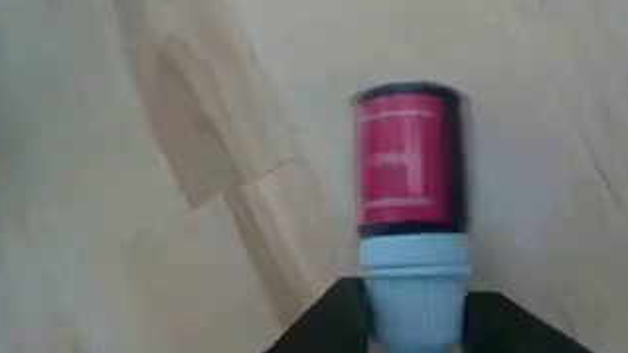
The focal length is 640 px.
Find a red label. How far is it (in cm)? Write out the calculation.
Location: (403, 162)
Edge pixels: (401, 95), (405, 221)
Size in pixels = sqrt((405 - 401)**2 + (221 - 95)**2) = 126 px
True size ~ 2.0 cm
Depth = focal length * true size / size in pixels = 640 * 2.0 / 126 = 10.2 cm
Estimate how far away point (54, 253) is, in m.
0.12
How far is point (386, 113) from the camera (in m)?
0.10
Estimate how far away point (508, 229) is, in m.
0.11
